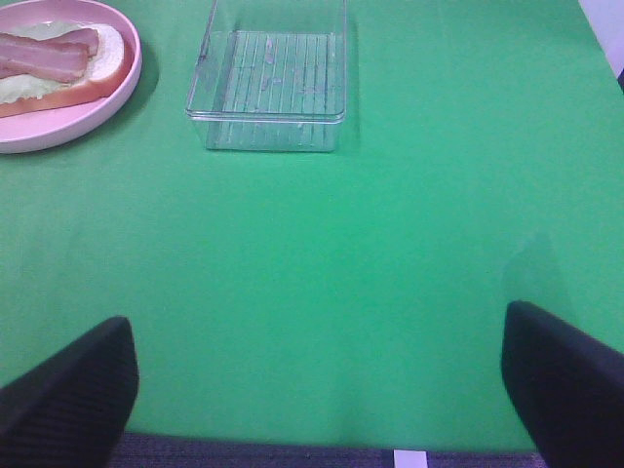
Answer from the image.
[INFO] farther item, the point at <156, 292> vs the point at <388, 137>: The point at <388, 137>.
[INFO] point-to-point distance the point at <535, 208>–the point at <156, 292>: 30.3 centimetres.
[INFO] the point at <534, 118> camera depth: 45.4 centimetres.
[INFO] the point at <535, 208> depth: 39.8 centimetres.
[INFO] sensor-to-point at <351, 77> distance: 48.5 centimetres.
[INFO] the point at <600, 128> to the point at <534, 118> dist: 5.7 centimetres.
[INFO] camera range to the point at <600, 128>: 44.7 centimetres.
